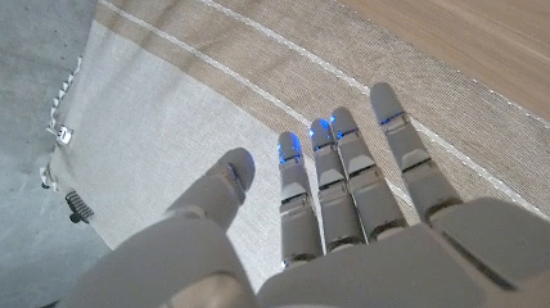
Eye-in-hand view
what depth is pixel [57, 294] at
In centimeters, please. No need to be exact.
It's 140cm away.
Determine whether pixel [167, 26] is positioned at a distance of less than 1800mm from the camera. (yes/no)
yes
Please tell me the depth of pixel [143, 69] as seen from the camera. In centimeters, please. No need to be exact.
The camera is 82cm from pixel [143, 69].
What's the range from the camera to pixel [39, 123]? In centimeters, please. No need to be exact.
I'd estimate 97cm.
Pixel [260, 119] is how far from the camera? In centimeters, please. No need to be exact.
Close to 64cm.
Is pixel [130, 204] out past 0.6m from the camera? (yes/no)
yes
